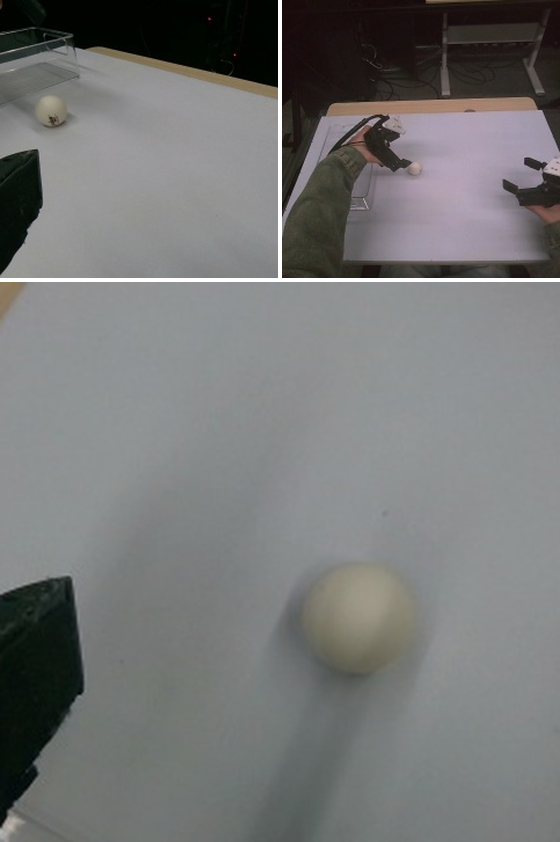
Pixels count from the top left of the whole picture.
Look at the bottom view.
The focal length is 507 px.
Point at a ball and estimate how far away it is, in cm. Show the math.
Location: (357, 619)
Edge pixels: (318, 577), (398, 658)
Apparent size = sqrt((398 - 318)**2 + (658 - 577)**2) = 114 px
Actual size ~ 4.0 cm
Distance from the camera = focal length * actual size / apparent size = 507 * 4.0 / 114 = 17.8 cm
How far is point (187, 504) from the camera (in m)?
0.230
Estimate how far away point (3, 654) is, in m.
0.067
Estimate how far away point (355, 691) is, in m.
0.193
